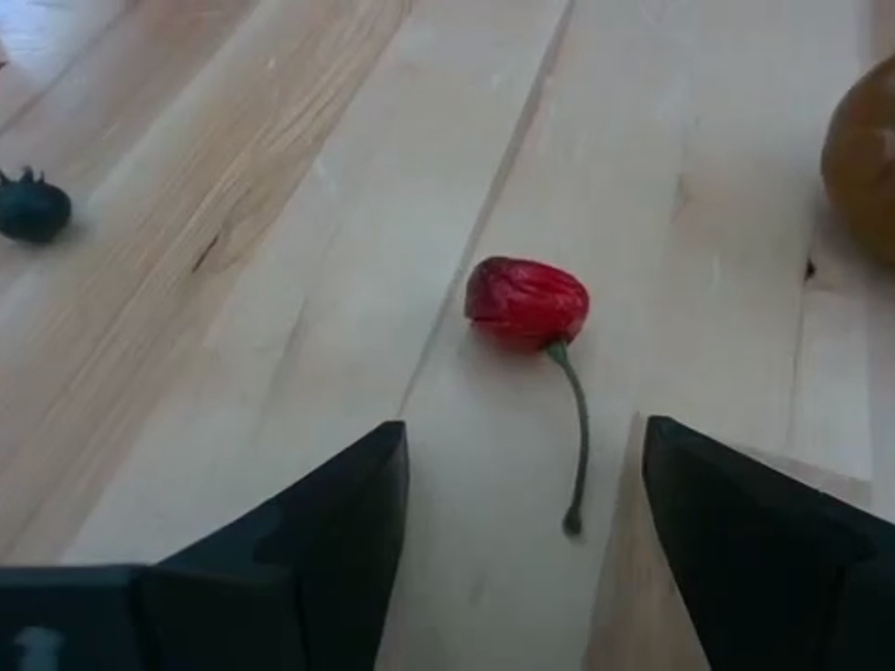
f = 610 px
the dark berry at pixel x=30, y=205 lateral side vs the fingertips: left
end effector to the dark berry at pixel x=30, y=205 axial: 31 millimetres
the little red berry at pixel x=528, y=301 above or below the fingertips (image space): above
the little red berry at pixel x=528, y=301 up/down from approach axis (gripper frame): up: 24 millimetres
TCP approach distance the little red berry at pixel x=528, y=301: 11 millimetres
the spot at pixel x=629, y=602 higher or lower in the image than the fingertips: lower
